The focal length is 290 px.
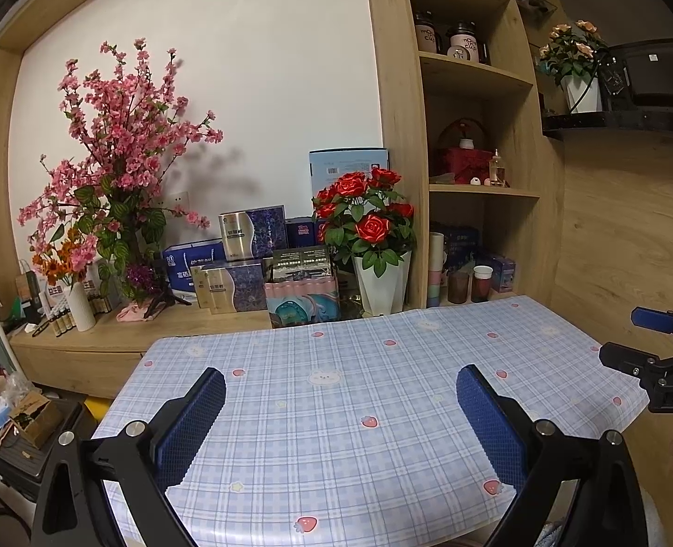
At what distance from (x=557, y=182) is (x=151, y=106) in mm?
1471

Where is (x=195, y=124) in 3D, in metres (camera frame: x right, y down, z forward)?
(-0.543, -0.578, 0.902)

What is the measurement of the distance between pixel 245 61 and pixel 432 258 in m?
0.998

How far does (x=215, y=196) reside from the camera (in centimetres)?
100.2

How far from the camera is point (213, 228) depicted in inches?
40.81

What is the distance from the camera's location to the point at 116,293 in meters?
0.991

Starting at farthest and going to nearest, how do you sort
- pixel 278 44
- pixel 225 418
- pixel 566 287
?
pixel 278 44 → pixel 566 287 → pixel 225 418

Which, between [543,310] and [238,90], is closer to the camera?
[543,310]

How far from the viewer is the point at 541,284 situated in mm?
812

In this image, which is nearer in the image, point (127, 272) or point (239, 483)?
point (239, 483)

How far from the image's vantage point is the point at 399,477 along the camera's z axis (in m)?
0.319

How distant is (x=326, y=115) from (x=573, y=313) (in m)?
1.116

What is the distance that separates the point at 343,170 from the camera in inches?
36.77

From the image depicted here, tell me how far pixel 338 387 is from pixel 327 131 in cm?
86.1

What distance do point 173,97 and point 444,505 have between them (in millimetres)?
1406

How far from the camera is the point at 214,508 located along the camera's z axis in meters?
0.266

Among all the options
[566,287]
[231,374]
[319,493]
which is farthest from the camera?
[566,287]

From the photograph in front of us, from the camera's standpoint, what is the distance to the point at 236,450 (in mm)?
375

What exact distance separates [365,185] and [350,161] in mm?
303

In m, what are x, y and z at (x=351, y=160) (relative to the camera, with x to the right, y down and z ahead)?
(0.051, -0.383, 0.923)

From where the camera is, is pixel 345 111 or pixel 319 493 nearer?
pixel 319 493

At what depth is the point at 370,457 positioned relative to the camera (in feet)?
1.181

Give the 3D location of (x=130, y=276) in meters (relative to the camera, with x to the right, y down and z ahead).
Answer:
(-0.787, 0.002, 0.891)
